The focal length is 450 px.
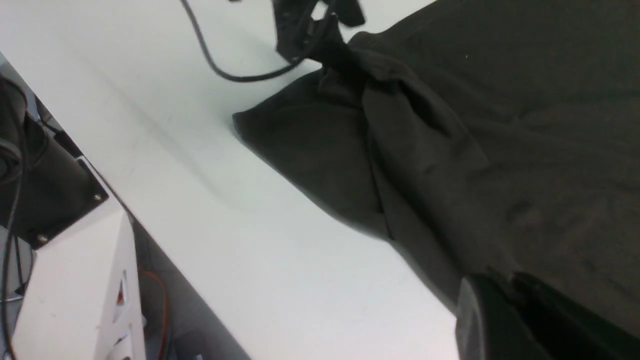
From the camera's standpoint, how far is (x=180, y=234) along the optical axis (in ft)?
1.573

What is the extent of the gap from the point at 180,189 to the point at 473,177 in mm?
317

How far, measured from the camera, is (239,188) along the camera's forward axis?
0.497 m

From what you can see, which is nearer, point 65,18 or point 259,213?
point 259,213

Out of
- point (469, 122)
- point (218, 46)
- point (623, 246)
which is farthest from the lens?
point (218, 46)

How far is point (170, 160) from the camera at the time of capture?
1.761 feet

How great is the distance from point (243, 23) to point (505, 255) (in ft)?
1.563

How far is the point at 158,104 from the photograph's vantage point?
59.1cm

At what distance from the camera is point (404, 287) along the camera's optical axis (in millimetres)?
406

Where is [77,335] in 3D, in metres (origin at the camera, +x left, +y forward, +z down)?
(0.251, 0.454, 0.147)

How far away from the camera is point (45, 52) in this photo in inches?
27.49

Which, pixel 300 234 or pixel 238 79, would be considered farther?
pixel 238 79

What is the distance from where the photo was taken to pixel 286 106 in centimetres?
54.6

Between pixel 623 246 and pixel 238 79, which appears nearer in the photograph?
pixel 623 246

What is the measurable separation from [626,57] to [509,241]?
0.267 metres

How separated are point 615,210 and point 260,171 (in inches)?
13.74

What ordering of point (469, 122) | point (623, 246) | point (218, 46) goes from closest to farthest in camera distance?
point (623, 246) < point (469, 122) < point (218, 46)

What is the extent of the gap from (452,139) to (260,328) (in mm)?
271

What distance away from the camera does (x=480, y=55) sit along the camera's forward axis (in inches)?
21.19

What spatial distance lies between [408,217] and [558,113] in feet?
0.648

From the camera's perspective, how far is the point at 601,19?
53.5 cm

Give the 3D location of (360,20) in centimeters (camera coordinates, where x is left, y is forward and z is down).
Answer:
(-3.3, 48.0, -17.8)

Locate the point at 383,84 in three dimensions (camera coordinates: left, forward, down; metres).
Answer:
(-0.064, 0.532, -0.121)
